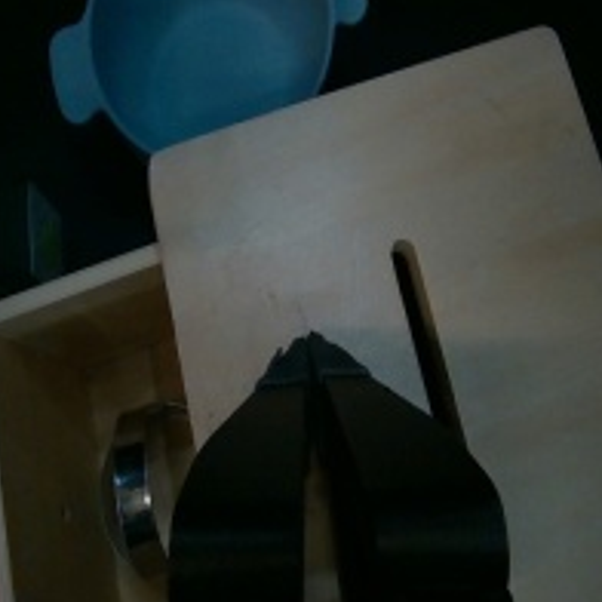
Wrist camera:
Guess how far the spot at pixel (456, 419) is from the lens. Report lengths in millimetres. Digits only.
132

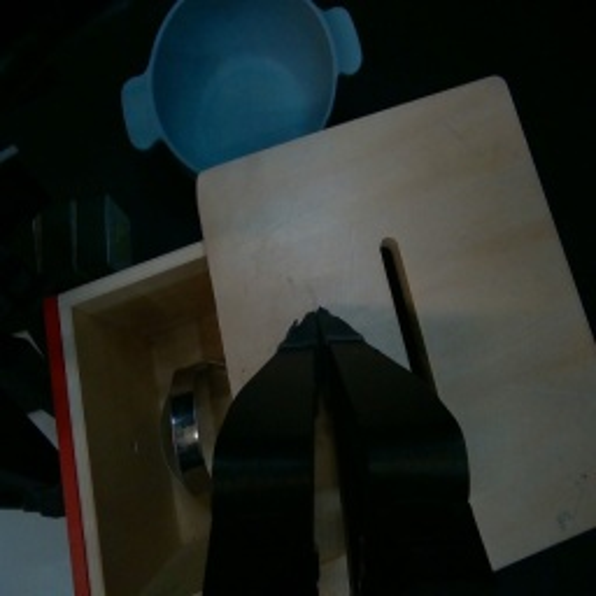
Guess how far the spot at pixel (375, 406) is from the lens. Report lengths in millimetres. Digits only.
82

